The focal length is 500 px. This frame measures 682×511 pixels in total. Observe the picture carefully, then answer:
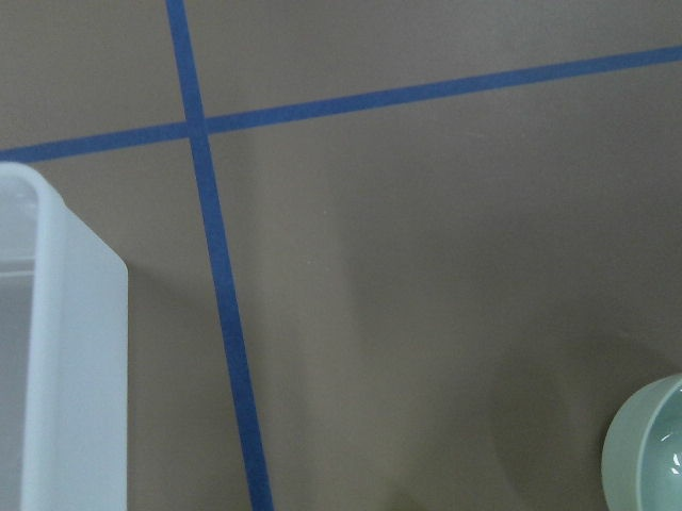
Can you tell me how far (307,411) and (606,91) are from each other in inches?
10.02

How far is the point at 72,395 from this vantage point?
167 millimetres

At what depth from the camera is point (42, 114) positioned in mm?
265

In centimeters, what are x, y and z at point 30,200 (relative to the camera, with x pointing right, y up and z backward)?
(-11.1, 2.1, -17.6)

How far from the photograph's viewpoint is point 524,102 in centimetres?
29.0

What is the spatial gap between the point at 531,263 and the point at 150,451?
8.49 inches

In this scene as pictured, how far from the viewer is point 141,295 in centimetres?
24.9

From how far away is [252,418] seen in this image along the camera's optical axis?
24.1 centimetres

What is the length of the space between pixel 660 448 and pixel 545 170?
159 mm

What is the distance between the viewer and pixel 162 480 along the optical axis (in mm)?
231

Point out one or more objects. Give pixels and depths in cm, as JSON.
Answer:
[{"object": "box wall", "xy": [75, 362], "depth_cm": 17.1}]

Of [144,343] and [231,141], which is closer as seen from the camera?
[144,343]

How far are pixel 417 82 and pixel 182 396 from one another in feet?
0.699

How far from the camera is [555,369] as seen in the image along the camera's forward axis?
0.850 ft

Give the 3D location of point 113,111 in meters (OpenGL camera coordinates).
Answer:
(-0.123, 0.080, -0.268)

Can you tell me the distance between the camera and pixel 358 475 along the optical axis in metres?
0.239

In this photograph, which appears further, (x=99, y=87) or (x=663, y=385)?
(x=99, y=87)
